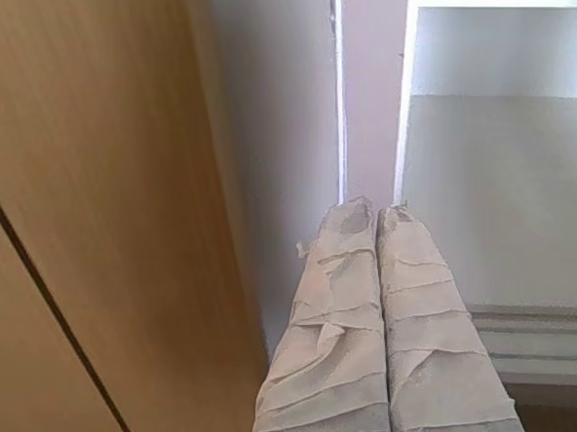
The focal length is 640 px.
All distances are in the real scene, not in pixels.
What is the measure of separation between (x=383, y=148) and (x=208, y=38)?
0.229 metres

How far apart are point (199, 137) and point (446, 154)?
77.4 cm

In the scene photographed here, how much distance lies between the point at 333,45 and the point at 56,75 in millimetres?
205

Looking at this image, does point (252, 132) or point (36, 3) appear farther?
point (252, 132)

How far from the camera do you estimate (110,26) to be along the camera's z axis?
1.050ft

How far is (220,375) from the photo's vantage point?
21.66 inches

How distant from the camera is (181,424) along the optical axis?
61.8cm

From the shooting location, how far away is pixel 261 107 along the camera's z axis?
0.493 meters

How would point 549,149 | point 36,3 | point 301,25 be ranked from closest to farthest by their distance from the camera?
point 36,3 < point 301,25 < point 549,149

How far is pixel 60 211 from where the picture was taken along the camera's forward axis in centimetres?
41.4

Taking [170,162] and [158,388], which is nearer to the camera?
[170,162]

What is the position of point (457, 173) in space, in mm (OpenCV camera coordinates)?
(277, -69, 1033)

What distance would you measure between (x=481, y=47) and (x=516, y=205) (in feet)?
0.965

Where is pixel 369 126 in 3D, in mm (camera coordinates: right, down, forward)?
(67, -73, 518)

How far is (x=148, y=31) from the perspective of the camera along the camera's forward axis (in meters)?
0.320

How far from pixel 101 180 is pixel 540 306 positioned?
66.3 centimetres

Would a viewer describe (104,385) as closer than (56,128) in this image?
No

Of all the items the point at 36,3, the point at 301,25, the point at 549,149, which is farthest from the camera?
the point at 549,149

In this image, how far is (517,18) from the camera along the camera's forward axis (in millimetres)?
1044

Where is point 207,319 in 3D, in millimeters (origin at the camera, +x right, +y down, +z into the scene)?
(-63, 81, 492)

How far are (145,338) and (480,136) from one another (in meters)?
0.770

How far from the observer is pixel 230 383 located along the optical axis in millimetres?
561

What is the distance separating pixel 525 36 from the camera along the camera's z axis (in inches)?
42.05
